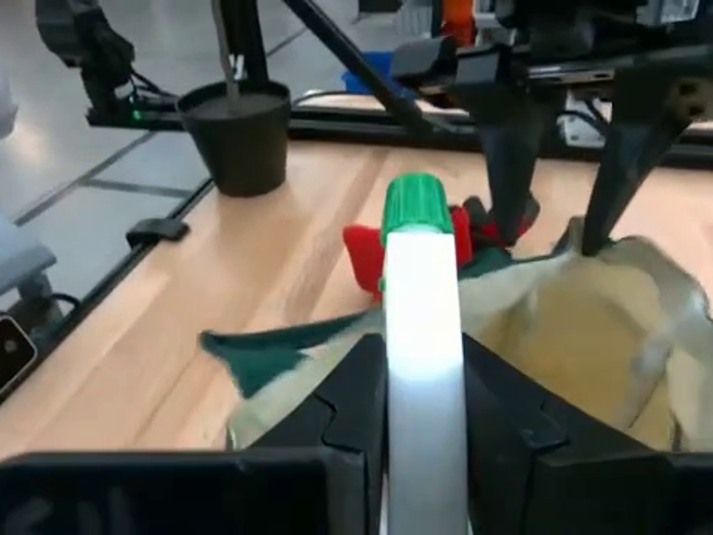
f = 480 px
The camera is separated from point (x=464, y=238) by 14.4 inches.
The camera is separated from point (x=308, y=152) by 24.2 inches.
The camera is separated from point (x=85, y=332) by 15.2 inches.
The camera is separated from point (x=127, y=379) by 13.6 inches.
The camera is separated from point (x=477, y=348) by 3.8 inches.
